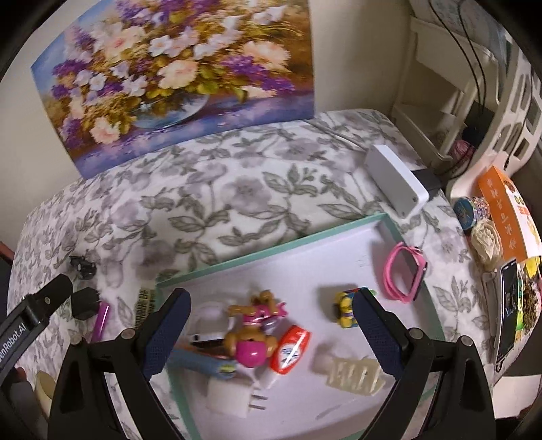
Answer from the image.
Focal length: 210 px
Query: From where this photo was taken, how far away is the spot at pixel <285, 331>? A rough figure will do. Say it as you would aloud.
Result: eight inches
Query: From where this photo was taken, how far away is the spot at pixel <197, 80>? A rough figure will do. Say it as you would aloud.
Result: eleven inches
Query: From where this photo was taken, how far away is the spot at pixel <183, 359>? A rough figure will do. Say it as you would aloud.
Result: six inches
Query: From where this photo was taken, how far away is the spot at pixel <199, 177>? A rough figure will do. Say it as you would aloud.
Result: twelve inches
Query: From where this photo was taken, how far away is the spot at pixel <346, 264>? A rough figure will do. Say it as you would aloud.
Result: nine inches
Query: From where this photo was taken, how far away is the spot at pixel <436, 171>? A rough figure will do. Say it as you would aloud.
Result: thirteen inches
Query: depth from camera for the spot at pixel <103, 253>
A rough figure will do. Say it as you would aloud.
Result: ten inches
